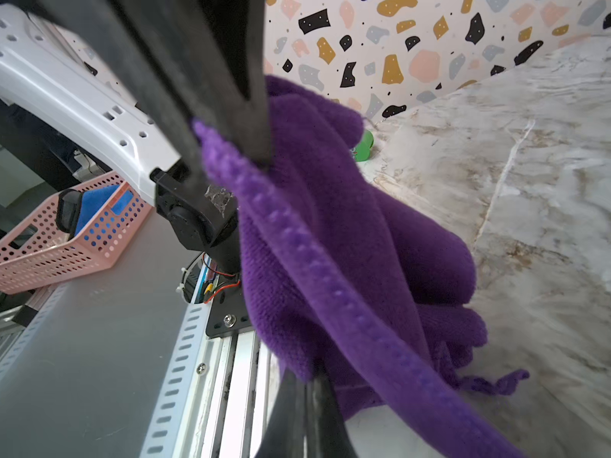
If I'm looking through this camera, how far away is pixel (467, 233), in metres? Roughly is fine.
0.26 metres or so.
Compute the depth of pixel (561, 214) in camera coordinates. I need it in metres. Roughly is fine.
The depth is 0.24 metres.
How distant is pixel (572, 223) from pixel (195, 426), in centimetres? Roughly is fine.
Around 38 centimetres.
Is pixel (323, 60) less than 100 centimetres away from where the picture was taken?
Yes
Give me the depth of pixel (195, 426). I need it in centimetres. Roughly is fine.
The depth is 24 centimetres.
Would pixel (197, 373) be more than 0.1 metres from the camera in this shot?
Yes
